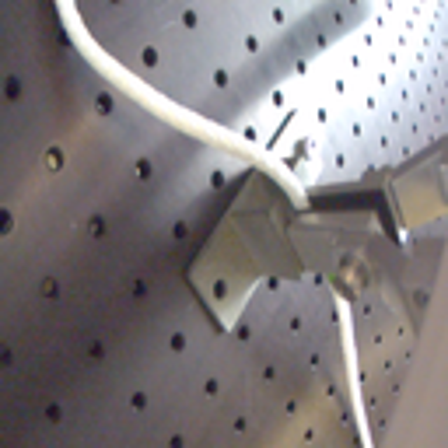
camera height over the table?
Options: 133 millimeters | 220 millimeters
133 millimeters
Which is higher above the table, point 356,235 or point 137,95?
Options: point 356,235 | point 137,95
point 356,235
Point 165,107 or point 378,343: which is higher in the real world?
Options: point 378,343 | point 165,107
point 165,107
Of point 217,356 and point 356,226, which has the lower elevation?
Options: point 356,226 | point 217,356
point 217,356
